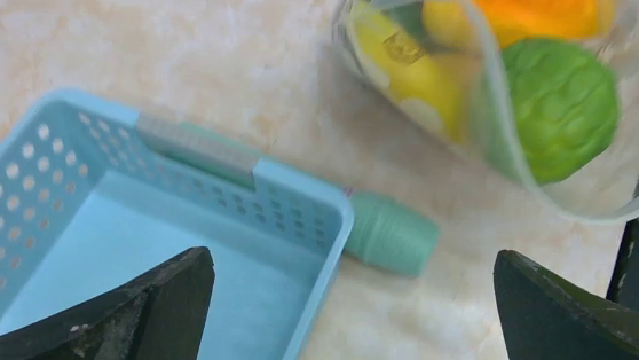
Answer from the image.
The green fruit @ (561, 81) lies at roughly 22.1 centimetres from the camera.
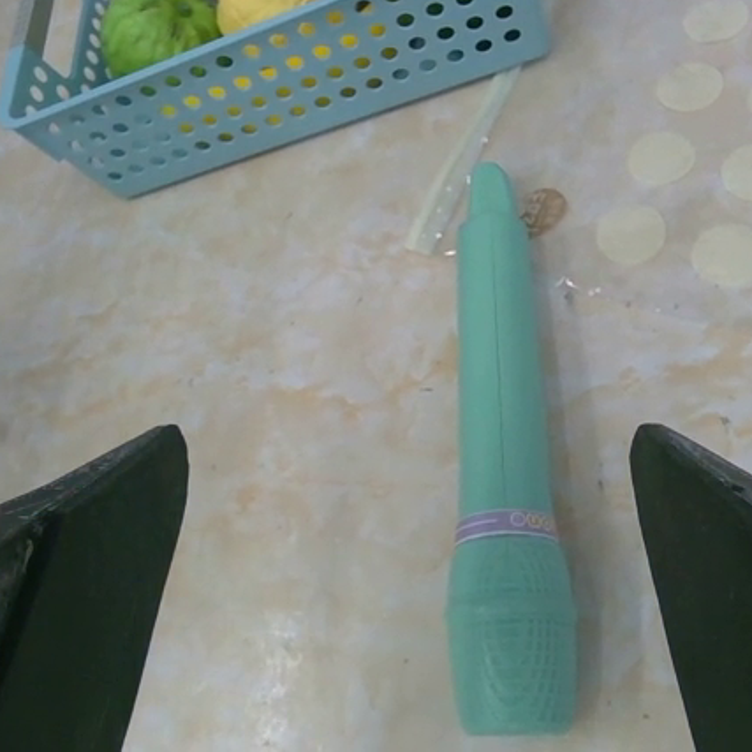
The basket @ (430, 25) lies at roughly 36.5 centimetres from the camera.
